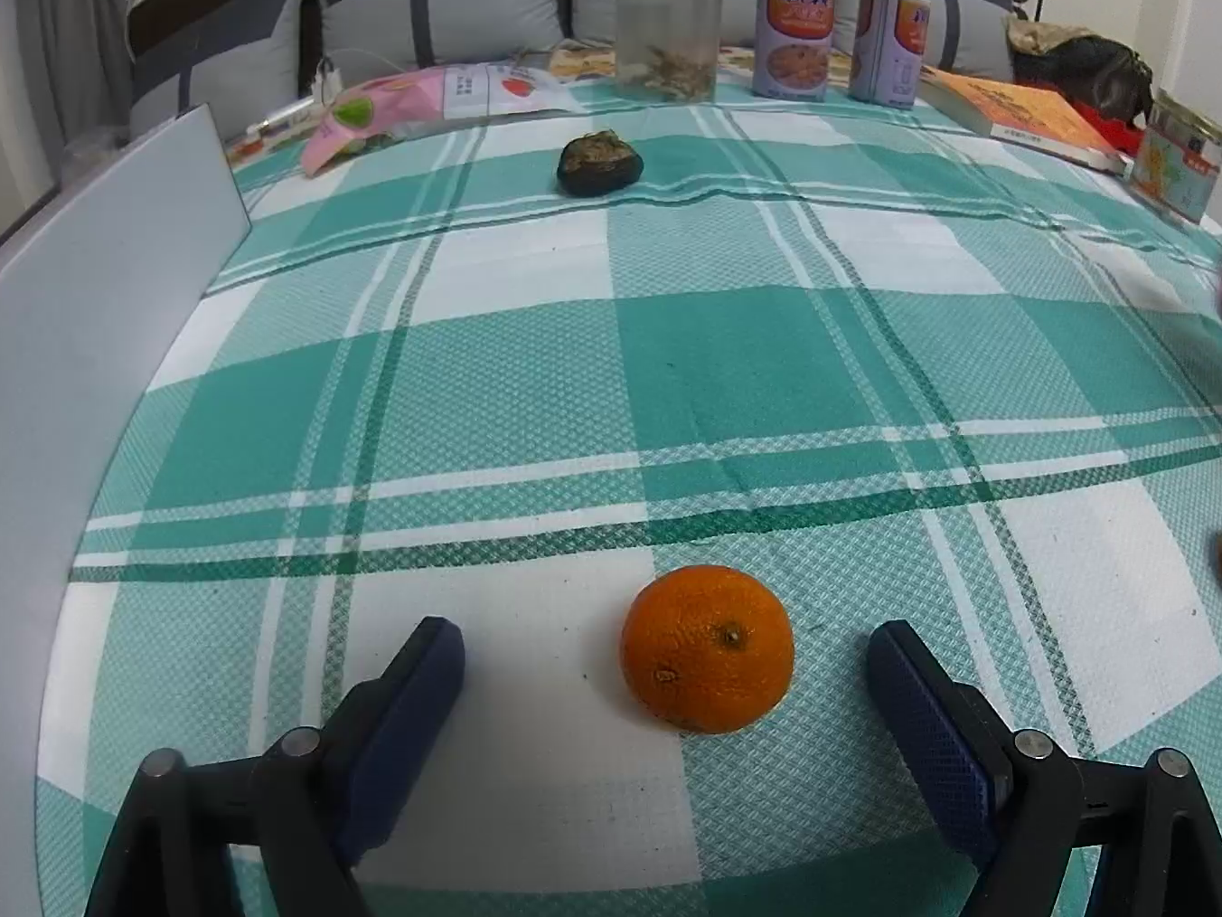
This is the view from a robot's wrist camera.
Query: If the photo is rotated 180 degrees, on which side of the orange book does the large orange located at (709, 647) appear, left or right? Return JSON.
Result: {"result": "right"}
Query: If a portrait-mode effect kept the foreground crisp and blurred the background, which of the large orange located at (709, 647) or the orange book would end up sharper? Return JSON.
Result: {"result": "the large orange"}
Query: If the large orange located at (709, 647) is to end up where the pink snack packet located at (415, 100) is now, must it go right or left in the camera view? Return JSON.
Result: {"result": "left"}
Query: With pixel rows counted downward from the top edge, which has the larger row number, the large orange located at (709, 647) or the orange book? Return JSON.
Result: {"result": "the large orange"}
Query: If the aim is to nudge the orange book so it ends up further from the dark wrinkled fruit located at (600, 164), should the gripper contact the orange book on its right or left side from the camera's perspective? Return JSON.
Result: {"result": "left"}
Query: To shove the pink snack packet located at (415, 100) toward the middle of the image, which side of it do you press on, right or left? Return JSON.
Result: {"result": "left"}
